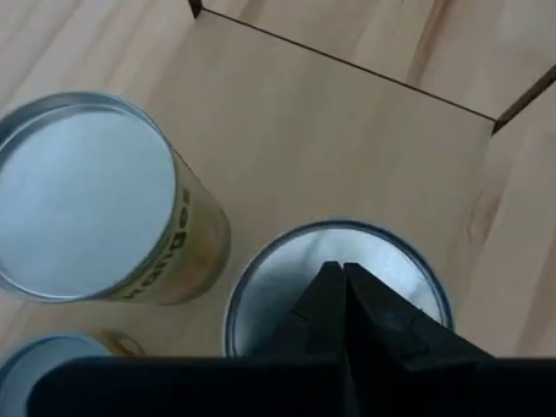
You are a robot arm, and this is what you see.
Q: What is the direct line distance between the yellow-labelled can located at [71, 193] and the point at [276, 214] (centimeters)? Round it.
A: Roughly 12 centimeters
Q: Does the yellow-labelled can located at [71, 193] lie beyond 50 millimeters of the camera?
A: Yes
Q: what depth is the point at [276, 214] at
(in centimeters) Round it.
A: Roughly 23 centimeters
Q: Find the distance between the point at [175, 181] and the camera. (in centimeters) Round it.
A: Roughly 13 centimeters
